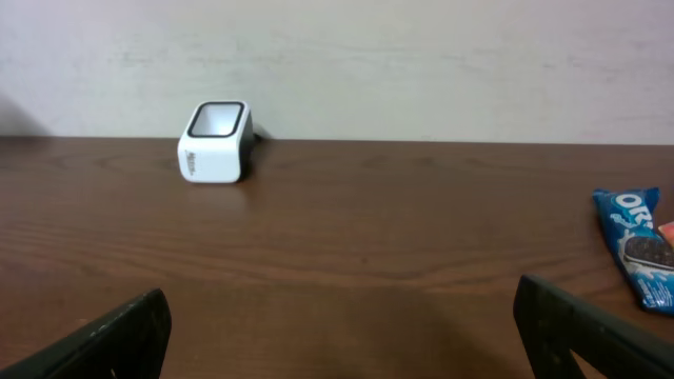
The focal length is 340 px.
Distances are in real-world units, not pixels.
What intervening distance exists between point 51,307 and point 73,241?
0.334 ft

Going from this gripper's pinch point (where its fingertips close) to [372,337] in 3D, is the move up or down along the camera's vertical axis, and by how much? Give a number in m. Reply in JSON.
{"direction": "down", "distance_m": 0.086}

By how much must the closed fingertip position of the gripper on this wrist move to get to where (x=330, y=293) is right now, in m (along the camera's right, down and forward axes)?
(-0.003, 0.062, 0.220)

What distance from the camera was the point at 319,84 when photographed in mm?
563

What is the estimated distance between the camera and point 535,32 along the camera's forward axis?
1.626ft

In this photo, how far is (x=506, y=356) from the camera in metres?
0.257

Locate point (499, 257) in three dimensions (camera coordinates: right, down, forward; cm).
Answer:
(17.1, 7.1, 35.0)

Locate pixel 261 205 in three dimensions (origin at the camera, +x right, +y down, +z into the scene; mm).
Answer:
(-93, 23, 442)

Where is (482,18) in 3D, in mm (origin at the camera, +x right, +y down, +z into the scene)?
(216, -247, 492)

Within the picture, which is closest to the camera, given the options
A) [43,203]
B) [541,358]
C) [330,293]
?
[541,358]

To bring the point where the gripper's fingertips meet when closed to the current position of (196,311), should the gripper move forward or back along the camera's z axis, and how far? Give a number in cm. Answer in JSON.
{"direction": "forward", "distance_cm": 20.6}

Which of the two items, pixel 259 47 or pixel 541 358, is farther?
pixel 259 47

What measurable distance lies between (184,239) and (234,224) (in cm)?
5.7

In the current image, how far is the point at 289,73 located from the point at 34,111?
0.503m

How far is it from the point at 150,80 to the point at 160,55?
0.052 m

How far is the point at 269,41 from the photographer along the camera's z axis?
534mm

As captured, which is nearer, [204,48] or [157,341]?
[157,341]

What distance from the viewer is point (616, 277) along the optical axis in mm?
322

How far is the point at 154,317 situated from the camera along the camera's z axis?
0.286 feet

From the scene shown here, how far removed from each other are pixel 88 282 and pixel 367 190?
33.0cm

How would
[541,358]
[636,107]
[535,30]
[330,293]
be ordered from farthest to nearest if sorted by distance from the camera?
[636,107] > [535,30] > [330,293] > [541,358]

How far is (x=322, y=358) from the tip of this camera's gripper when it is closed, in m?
0.191

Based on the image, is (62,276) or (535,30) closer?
(62,276)

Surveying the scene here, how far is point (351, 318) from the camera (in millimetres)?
291

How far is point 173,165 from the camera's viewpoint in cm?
54.6

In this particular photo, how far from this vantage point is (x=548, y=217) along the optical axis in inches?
15.94

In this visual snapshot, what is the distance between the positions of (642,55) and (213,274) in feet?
2.167
